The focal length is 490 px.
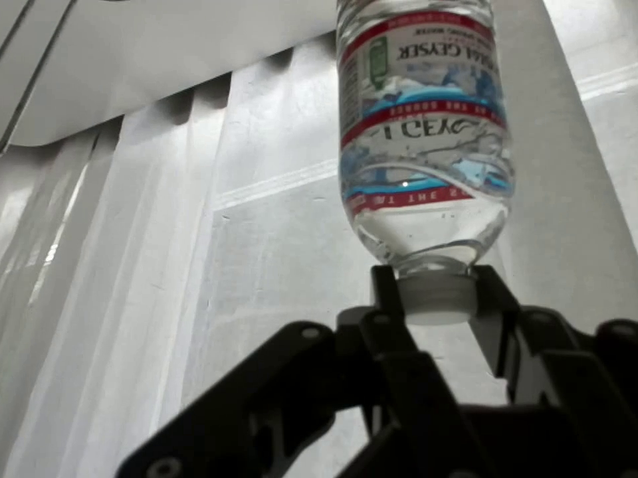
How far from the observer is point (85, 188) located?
0.639 m

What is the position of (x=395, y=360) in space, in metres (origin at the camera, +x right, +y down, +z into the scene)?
(0.016, 0.025, 0.101)

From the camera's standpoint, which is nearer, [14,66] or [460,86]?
[460,86]

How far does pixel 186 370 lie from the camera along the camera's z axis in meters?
0.401

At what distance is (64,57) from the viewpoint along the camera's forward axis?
58.0 centimetres

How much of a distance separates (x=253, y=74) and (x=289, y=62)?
1.77 inches

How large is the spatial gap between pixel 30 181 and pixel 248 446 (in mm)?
801

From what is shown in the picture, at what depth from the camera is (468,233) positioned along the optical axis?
157mm

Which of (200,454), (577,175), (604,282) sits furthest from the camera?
(577,175)

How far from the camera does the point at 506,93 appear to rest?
372 mm

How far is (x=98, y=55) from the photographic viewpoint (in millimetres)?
573

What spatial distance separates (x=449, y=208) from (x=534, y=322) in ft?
0.154

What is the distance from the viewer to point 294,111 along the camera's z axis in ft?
1.615

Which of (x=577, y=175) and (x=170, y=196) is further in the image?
(x=170, y=196)

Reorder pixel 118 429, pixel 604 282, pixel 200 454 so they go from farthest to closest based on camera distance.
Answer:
pixel 118 429 > pixel 604 282 > pixel 200 454

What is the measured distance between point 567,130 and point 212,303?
0.303 m

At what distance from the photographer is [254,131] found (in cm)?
49.9

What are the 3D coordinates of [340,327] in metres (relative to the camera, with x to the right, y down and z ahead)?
(0.006, 0.024, 0.130)

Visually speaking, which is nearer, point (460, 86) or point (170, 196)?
point (460, 86)

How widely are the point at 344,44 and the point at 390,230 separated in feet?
0.237

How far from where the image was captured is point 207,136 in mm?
582

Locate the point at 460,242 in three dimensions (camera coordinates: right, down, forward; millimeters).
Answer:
(47, 1, 158)

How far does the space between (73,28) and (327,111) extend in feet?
0.990
